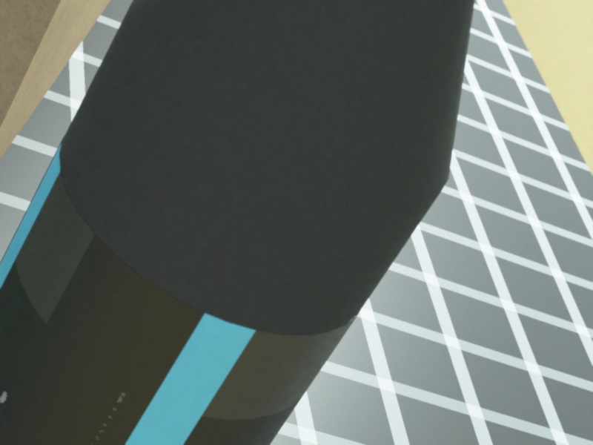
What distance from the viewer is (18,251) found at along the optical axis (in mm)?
326

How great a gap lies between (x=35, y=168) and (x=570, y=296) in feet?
0.92

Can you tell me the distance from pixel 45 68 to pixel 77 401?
10.82 inches

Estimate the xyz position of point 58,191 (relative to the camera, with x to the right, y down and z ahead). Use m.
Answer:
(-0.050, -0.006, 0.313)

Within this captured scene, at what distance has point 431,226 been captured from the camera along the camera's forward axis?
713mm

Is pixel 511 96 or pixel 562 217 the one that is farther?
pixel 511 96

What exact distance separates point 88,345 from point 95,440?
0.02 meters

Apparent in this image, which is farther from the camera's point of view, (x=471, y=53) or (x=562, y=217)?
(x=471, y=53)

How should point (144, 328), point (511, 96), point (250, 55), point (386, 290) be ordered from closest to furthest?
point (250, 55)
point (144, 328)
point (386, 290)
point (511, 96)

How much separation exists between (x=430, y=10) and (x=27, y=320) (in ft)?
0.36

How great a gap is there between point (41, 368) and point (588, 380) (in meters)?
0.40

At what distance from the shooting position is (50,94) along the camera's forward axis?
25.09 inches

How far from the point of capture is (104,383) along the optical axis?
311 millimetres

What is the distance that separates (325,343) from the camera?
0.32 meters

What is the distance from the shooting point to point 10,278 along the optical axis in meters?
0.33

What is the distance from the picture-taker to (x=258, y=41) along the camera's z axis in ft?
0.92

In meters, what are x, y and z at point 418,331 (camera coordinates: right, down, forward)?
(0.052, 0.046, 0.633)

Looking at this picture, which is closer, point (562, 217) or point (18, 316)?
point (18, 316)

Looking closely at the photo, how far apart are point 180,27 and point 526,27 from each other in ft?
10.88

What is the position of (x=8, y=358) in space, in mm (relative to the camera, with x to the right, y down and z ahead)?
(-63, 30, 324)

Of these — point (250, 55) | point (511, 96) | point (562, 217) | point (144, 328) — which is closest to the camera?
point (250, 55)

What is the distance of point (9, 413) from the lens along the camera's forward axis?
1.068 feet

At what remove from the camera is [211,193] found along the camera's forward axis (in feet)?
0.94
